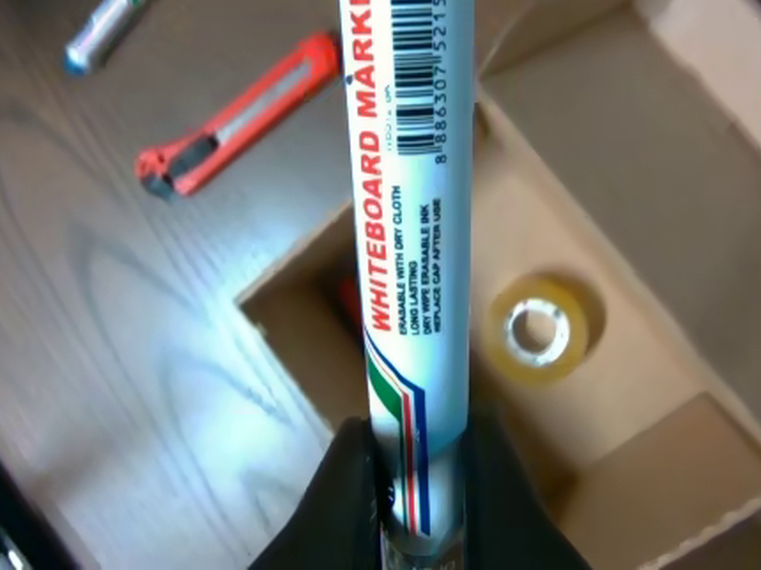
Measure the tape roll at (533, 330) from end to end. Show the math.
True size ≈ 5.8 cm
Edges: (499, 369), (574, 294)
Size in the image = √((574 - 499)² + (369 - 294)²) = 106 px
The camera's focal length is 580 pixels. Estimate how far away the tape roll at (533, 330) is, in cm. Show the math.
Depth = focal length · true size / size in the image = 580 · 5.8 / 106 = 31.7 cm
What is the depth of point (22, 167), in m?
0.38
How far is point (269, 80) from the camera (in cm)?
33.3
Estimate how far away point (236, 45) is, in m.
0.34
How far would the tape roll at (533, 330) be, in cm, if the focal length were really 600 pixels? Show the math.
Depth = focal length · true size / size in the image = 600 · 5.8 / 106 = 32.8 cm
